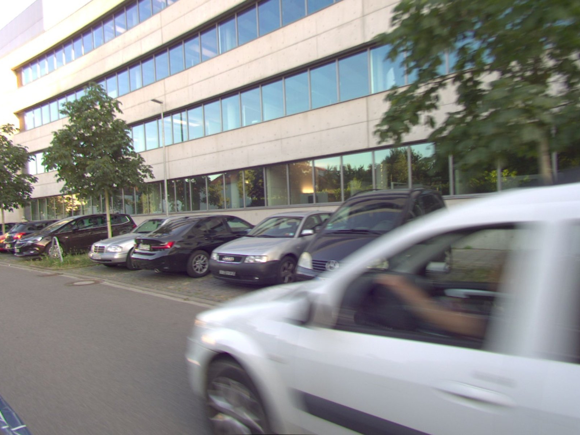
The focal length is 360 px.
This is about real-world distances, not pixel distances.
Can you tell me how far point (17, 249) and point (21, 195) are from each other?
947cm

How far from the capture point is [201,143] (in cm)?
1733

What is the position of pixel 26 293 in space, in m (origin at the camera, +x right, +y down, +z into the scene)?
(-5.66, 1.56, 7.37)

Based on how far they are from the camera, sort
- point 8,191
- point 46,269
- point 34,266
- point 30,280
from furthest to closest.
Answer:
point 8,191
point 34,266
point 46,269
point 30,280

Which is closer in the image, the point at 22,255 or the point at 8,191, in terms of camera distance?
the point at 22,255

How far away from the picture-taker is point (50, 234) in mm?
13128

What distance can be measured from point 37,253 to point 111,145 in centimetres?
493

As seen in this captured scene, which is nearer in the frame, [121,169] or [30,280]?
[30,280]

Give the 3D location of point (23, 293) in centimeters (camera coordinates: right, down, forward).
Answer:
(-570, 156, 734)

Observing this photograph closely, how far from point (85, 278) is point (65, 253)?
543cm

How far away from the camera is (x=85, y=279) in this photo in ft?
29.9

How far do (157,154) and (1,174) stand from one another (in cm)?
724

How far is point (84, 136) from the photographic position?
38.9 ft

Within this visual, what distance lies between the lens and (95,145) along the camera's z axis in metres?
12.1

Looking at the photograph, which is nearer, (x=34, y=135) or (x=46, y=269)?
(x=46, y=269)

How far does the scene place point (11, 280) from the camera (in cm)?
918

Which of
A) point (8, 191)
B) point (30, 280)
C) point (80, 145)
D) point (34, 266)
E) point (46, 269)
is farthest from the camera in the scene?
point (8, 191)

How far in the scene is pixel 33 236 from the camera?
43.0 ft

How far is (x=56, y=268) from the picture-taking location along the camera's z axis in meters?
10.8

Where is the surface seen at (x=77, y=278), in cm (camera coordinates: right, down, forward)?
(-570, 157, 925)

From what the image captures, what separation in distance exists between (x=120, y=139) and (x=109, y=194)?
6.11 ft

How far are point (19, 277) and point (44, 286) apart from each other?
2.55 m

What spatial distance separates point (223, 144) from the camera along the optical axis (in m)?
16.5
